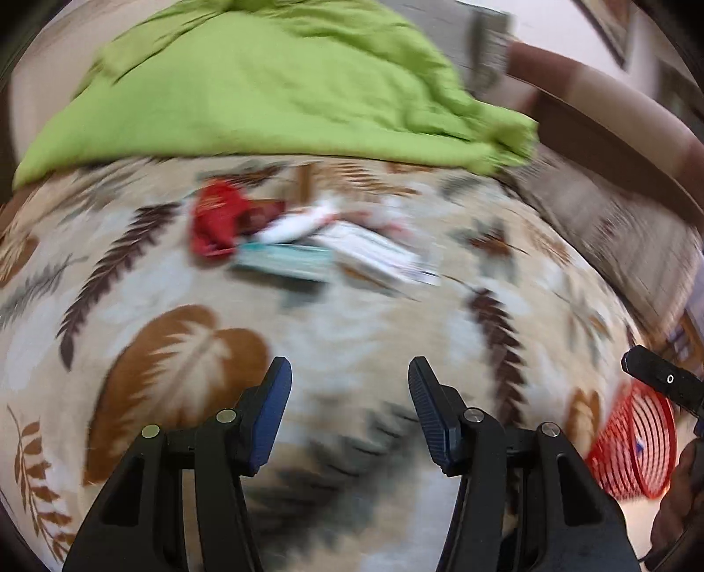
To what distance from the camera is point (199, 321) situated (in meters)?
0.18

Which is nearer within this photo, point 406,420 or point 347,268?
point 406,420

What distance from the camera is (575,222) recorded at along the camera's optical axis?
439 mm

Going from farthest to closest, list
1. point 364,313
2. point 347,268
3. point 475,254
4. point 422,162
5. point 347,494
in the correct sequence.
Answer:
point 422,162
point 475,254
point 347,268
point 364,313
point 347,494

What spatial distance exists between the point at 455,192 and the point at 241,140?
387mm

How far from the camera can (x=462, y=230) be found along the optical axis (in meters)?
0.36

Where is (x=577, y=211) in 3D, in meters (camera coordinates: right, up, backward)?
(0.527, 0.190, -0.444)

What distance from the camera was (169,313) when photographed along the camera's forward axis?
0.585 ft

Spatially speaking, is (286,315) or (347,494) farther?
(286,315)

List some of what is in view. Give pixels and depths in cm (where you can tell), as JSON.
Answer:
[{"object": "green quilt", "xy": [264, 84], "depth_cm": 38.3}, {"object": "teal packet", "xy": [286, 262], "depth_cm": 20.5}, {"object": "red basket", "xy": [638, 445]}, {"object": "red wrapper", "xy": [216, 216], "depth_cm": 21.3}]

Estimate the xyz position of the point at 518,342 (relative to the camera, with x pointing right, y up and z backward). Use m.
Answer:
(0.167, -0.050, -0.230)

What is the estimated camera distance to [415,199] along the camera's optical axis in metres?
0.39

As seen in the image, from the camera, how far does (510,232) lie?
15.43 inches

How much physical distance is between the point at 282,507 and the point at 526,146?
793 millimetres

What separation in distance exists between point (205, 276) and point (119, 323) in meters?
0.09

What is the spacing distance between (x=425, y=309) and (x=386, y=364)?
0.07 metres

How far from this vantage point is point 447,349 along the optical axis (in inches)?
8.35

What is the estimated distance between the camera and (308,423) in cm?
15.2
